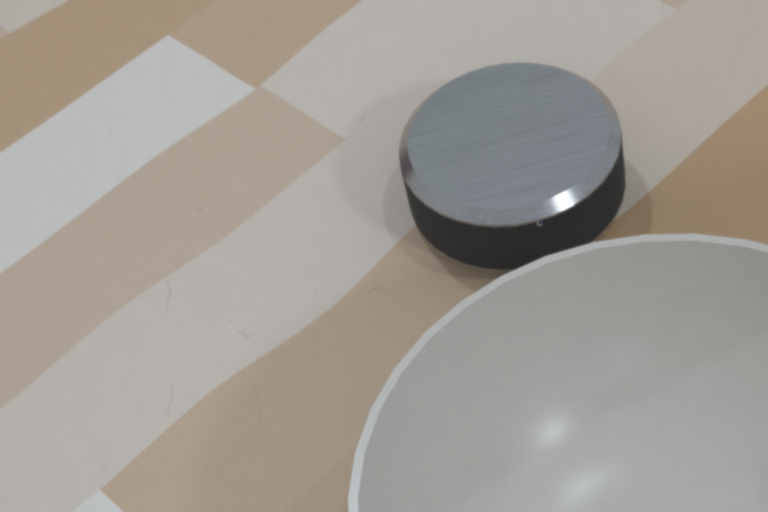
Question: What's the z-distance of the can near [513, 165] from the camera? [millimeters]
Answer: around 633 mm

Question: Tell me the distance from the camera to the point at [106, 387]. [millimeters]
Answer: around 643 mm

Question: Could you estimate how far the point at [542, 335] is from the camera? [millimeters]
Answer: around 572 mm

Question: What's the camera's distance to the point at [406, 453]? [millimeters]
Answer: around 546 mm

Question: How far from the point at [745, 233] is the can near [513, 165]? [millimeters]
Answer: around 91 mm

Question: Checking: how far is the point at [608, 478] from my camera right now? [millimeters]
Answer: around 573 mm

